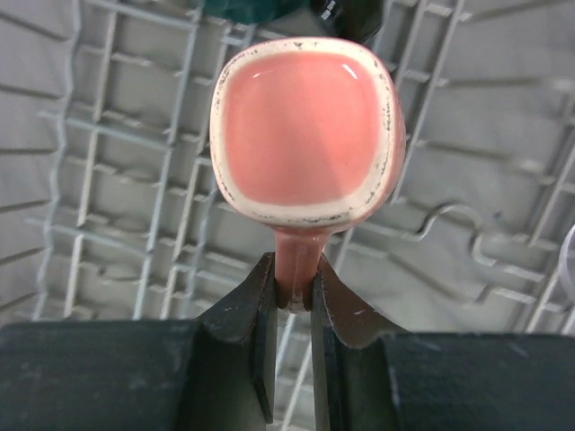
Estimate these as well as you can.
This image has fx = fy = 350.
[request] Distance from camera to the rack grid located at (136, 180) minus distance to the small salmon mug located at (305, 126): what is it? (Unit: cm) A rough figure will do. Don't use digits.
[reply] Eleven centimetres.
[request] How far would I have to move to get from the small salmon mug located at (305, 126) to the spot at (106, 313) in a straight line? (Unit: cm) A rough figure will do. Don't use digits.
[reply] Nineteen centimetres.
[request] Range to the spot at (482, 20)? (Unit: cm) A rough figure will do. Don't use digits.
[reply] Fifteen centimetres.
